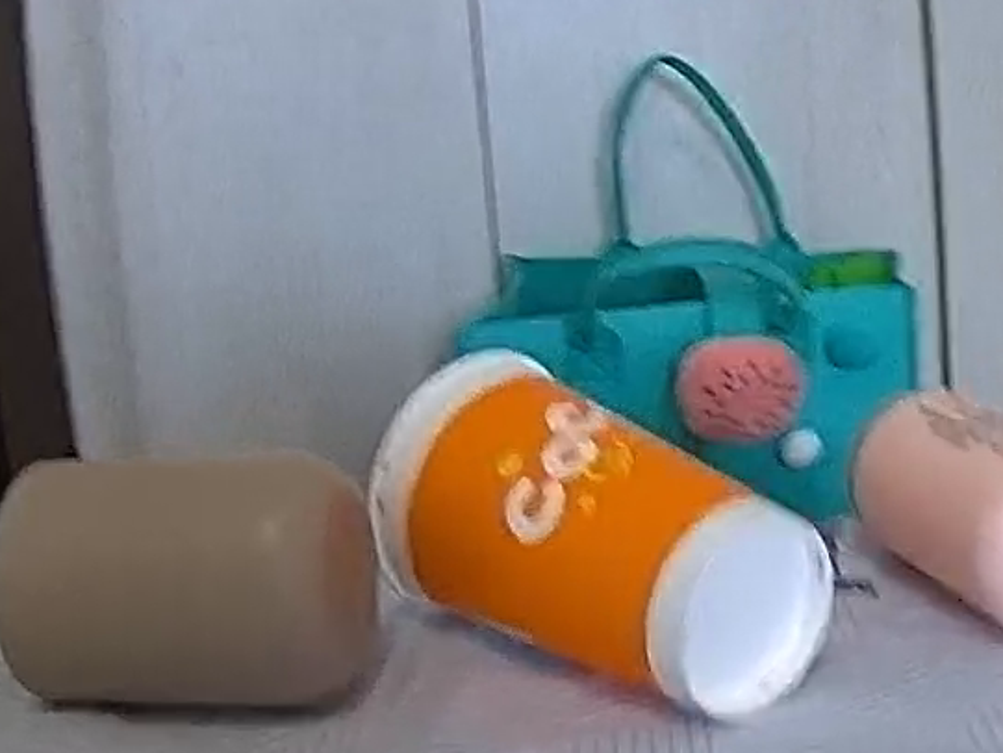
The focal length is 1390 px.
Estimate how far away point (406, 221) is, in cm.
103.8
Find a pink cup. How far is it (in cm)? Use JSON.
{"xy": [1000, 512], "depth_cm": 41.1}
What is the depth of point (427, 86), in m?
1.015
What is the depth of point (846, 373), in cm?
89.6
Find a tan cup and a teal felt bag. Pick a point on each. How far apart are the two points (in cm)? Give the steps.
Tan cup: at (134, 579), depth ≈ 38.0 cm
Teal felt bag: at (794, 345), depth ≈ 88.3 cm
Gap across the image ≈ 26.3 cm
Depth gap = 88.3 − 38.0 = 50.3 cm
Straight-line distance = √(gap across the image² + depth gap²) = √(26.3² + 50.3²) = 56.8 cm
